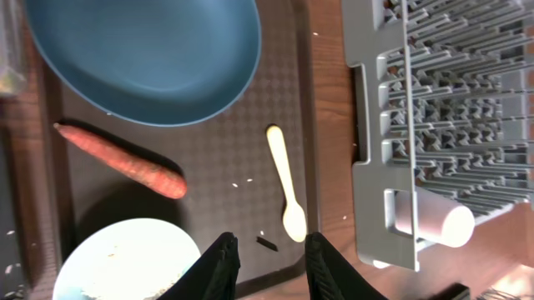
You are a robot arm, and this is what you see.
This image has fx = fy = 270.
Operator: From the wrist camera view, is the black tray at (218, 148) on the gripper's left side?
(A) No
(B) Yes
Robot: B
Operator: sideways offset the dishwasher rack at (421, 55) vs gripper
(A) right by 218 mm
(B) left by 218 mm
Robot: A
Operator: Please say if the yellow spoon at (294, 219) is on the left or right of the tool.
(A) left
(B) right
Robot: B
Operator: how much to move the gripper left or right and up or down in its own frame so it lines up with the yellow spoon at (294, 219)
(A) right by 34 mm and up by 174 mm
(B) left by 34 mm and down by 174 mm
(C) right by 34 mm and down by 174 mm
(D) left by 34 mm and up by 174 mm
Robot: C
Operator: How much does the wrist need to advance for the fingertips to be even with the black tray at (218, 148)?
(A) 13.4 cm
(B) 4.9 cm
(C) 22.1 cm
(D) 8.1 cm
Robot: C
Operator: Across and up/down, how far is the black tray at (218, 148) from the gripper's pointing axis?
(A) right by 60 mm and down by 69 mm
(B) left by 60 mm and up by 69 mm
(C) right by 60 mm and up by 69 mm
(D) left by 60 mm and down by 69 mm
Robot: D
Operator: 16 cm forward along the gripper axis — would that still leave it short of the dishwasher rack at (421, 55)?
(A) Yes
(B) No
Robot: A
